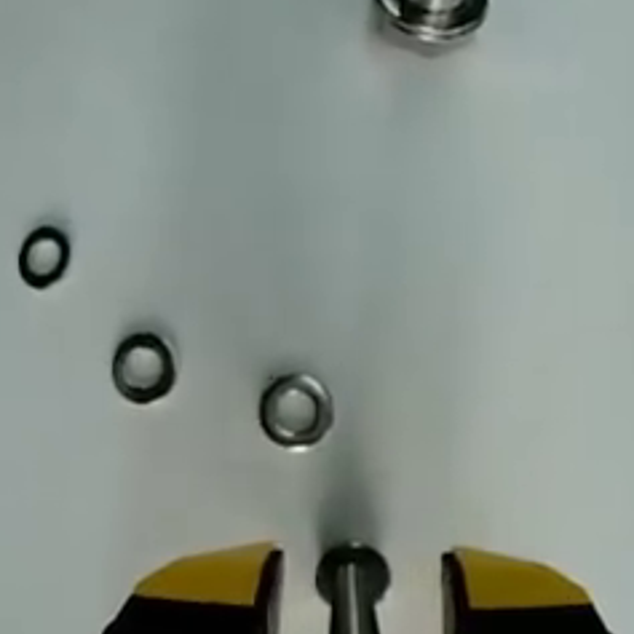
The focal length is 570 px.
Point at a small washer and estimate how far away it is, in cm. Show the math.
Pixel: (295, 413)
Endpoints: (260, 410), (333, 410)
Span in pixels = 333 - 260 = 73 px
Physical span ~ 1.8 cm
Depth = focal length * physical span / span in pixels = 570 * 1.8 / 73 = 14.1 cm
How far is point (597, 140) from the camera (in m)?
0.158
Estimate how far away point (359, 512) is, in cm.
13.8
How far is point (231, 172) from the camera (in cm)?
15.5
